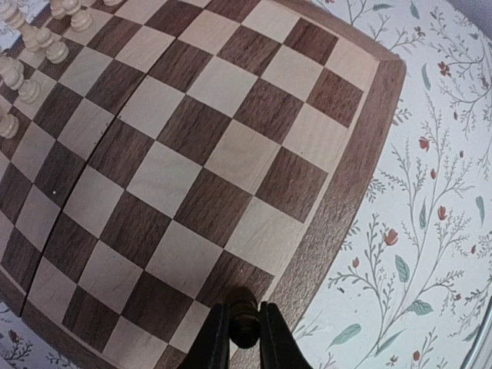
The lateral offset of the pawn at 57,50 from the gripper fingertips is 12.5cm to the left.
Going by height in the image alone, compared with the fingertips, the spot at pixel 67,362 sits lower.
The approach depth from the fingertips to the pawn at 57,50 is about 9.1cm.
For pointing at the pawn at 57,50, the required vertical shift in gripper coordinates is up.
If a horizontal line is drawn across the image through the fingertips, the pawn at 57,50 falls above it.
